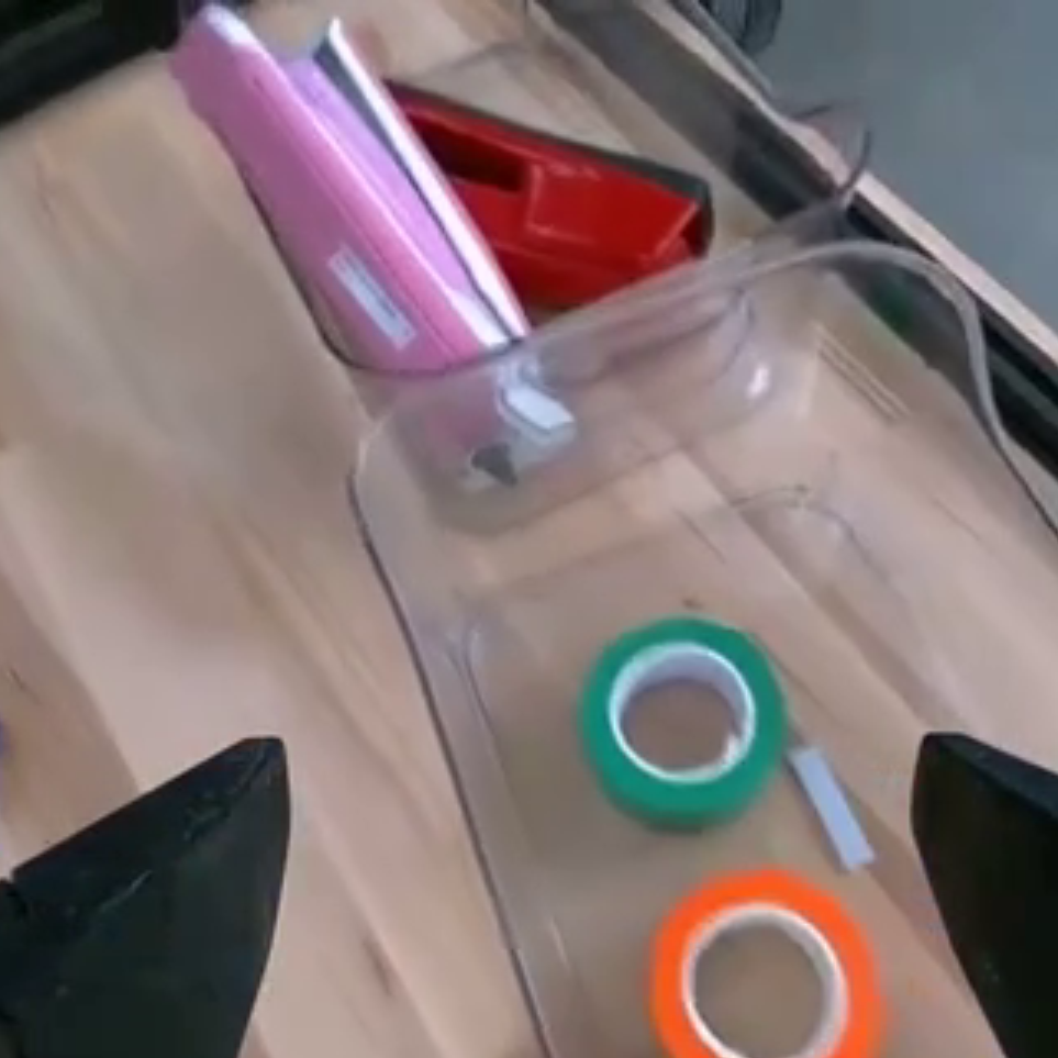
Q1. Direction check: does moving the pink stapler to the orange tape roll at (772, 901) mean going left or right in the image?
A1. right

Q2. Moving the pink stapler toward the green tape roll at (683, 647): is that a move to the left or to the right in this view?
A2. right

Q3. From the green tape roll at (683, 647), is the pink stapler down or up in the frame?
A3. up

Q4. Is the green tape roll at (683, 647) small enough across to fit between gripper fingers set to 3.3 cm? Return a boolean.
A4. False

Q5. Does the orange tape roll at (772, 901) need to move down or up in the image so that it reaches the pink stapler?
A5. up

